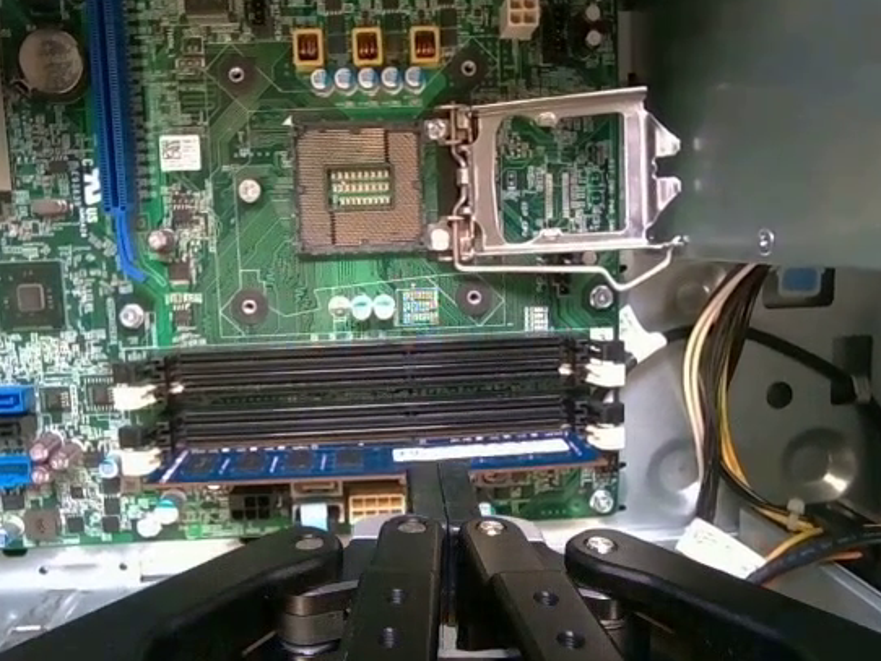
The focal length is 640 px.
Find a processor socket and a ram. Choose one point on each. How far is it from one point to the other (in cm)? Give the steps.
Processor socket: pixel (360, 187), depth ≈ 21.1 cm
Ram: pixel (376, 462), depth ≈ 19.6 cm
Gap across the image ≈ 8.7 cm
Depth gap = 21.1 - 19.6 = 1.5 cm
Distance = √(gap across the image² + depth gap²) = √(8.7² + 1.5²) = 8.8 cm
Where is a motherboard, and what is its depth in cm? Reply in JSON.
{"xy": [246, 252], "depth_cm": 21.3}
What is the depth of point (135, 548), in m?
0.23
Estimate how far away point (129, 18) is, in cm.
20.3
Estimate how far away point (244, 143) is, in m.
0.21
